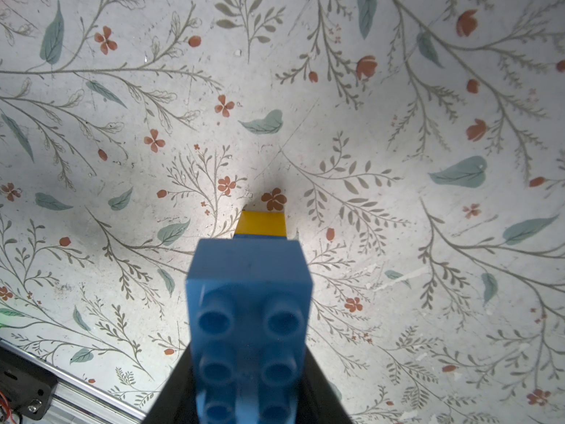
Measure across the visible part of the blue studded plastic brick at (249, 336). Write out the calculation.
Actual size ≈ 2.9 cm
Edges: (191, 336), (305, 336)
Apparent size = 305 − 191 = 114 px
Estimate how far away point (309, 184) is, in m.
0.173
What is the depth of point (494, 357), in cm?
20.2
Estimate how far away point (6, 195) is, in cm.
20.3
